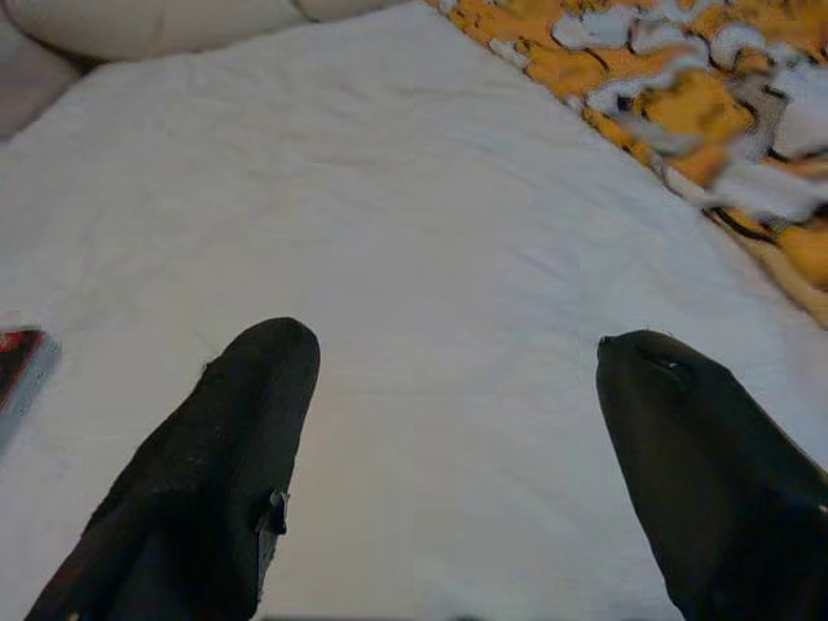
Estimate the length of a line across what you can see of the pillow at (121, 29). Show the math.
Real size ≈ 44.5 cm
Endpoints: (22, 29), (278, 29)
Size in the image = 278 - 22 = 256 px
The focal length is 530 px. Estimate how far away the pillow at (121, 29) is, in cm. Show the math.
Depth = focal length × real size / size in the image = 530 × 44.5 / 256 = 92.1 cm
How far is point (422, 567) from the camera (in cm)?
25.5
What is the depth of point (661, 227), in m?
0.412
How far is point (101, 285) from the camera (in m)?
0.446
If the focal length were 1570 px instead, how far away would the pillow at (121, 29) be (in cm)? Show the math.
Depth = focal length × real size / size in the image = 1570 × 44.5 / 256 = 272.9 cm
